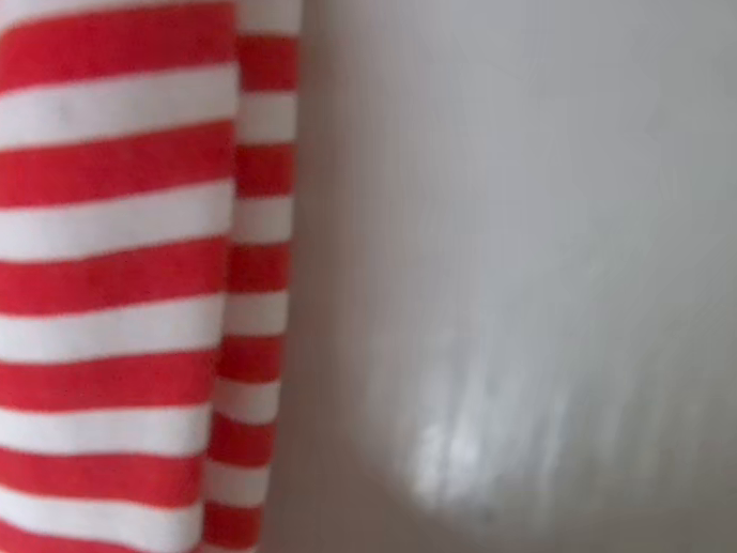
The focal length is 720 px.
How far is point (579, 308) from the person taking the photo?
0.234 ft

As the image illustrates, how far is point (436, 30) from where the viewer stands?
6.9 centimetres

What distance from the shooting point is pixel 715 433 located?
70mm

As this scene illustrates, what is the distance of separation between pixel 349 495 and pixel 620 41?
0.172ft

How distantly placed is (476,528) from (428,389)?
0.02 m

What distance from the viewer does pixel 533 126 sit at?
0.07m

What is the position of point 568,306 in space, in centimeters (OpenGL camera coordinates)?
(1.6, -0.3, -7.2)

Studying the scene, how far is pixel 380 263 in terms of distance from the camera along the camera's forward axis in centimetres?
7.8

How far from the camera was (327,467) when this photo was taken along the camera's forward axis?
0.295 feet

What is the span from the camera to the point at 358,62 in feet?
0.24

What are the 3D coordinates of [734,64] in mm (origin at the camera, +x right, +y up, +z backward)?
(24, 13, -63)

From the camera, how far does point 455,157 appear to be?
0.235 ft

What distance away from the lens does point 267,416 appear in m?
0.09

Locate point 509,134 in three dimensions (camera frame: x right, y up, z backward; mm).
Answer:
(11, 11, -69)
